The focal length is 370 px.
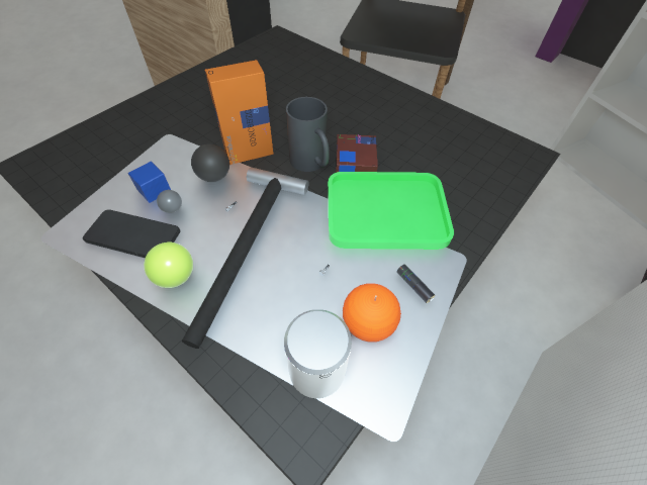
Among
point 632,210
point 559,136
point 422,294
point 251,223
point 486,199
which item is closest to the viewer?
point 422,294

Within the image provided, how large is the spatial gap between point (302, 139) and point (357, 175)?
11.8 centimetres

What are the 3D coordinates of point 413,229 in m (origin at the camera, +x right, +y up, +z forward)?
(0.153, 0.021, 0.632)

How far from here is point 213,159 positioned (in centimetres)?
64.3

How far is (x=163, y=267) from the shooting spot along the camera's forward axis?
1.688ft

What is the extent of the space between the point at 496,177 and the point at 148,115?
72.7 centimetres

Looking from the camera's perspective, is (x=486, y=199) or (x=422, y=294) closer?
(x=422, y=294)

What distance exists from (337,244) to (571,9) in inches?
89.20

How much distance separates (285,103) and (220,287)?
1.590ft

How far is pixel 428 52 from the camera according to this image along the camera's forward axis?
135.6 cm

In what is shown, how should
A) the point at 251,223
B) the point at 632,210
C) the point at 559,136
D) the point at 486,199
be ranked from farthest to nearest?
the point at 559,136 > the point at 632,210 > the point at 486,199 > the point at 251,223

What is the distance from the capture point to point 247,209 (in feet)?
2.149

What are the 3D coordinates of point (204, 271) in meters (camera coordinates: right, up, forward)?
(-0.184, -0.045, 0.581)

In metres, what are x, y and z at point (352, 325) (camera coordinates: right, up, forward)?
(0.037, -0.107, 0.483)

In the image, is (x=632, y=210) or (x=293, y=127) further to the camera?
(x=632, y=210)

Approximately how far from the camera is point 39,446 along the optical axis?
1.010m

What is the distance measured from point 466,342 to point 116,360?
1.094 metres

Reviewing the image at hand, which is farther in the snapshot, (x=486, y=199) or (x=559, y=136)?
(x=559, y=136)

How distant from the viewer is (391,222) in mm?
640

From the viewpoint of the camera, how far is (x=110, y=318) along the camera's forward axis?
1225mm

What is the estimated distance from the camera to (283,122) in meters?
0.798

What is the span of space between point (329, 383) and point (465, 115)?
0.668 metres

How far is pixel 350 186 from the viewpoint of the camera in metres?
0.688
